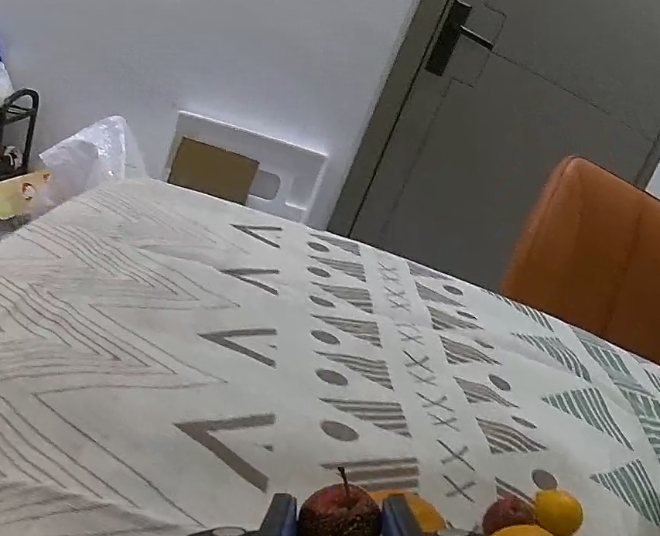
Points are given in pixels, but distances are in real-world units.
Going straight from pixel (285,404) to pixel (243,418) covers 3 centimeters.
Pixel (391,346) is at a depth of 37 centimeters.
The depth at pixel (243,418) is 25 centimeters.
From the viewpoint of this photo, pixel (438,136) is 166 centimeters away.
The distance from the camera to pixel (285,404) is 27 centimeters.
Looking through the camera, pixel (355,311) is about 40 centimeters away.
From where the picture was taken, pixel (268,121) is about 165 centimeters away.
